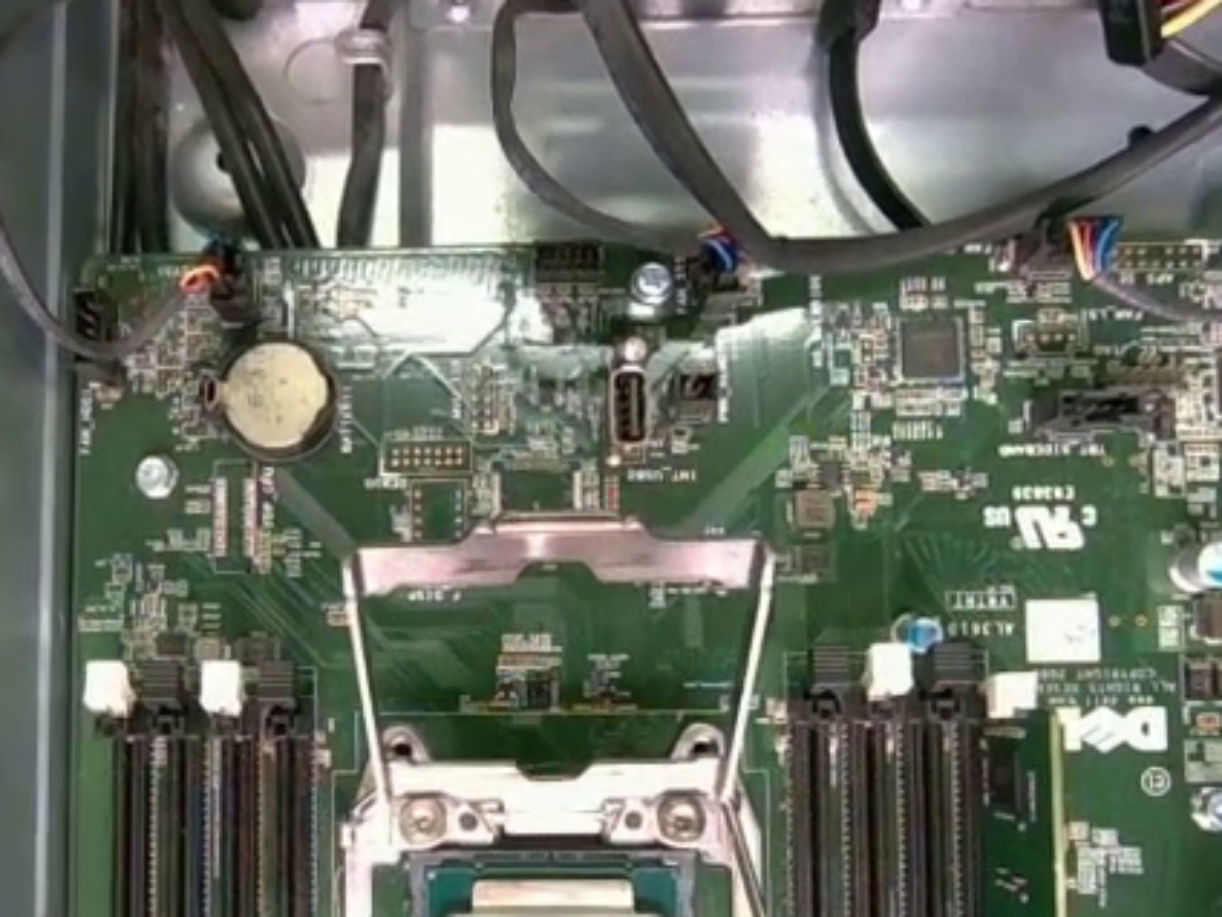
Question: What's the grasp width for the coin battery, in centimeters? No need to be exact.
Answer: About 2 centimeters.

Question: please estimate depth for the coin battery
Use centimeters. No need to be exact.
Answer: About 21 centimeters.

